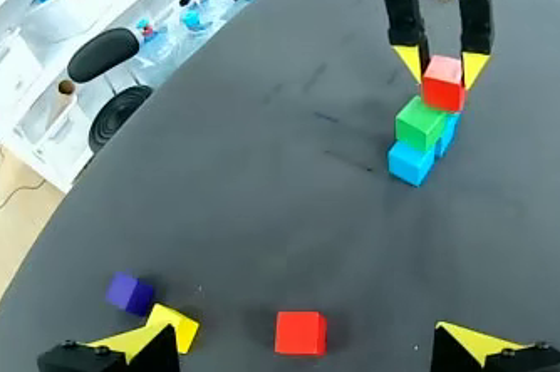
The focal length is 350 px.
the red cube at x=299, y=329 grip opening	3.4 cm
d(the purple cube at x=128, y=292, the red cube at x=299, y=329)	15.9 cm
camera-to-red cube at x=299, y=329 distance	23.3 cm
